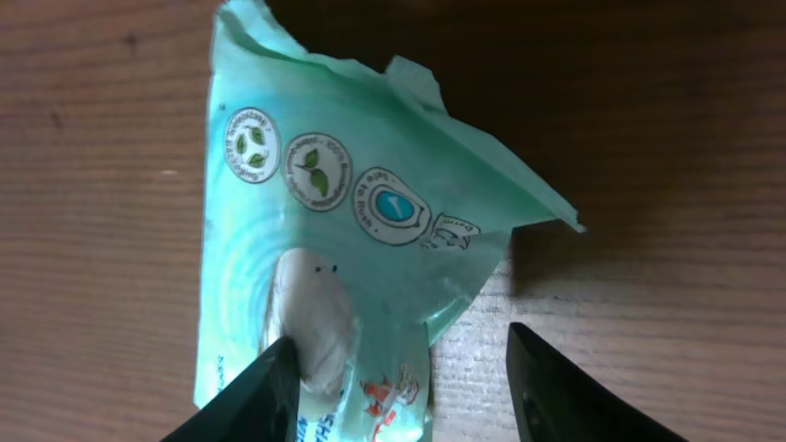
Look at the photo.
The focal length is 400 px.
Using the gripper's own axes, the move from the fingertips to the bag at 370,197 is 0.1 in left, 1.7 in up and 0.1 in forward.
